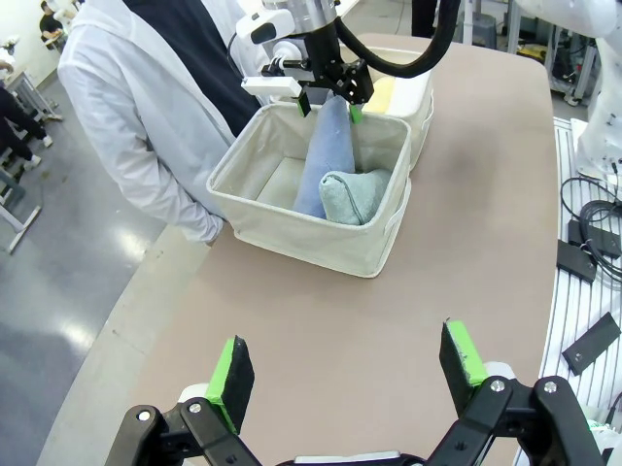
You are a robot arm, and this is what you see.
The depth of pixel 521,146 exceeds that of pixel 412,444 by 9.0 inches.
In camera coordinates, pixel 275,415 has a depth of 18.2 inches.
From the lens, pixel 431,267 is about 21.1 inches away.
The distance from pixel 412,444 to pixel 171,92 is 27.8 inches.
Of pixel 171,92 and pixel 44,356, the more remote from the camera is pixel 44,356.
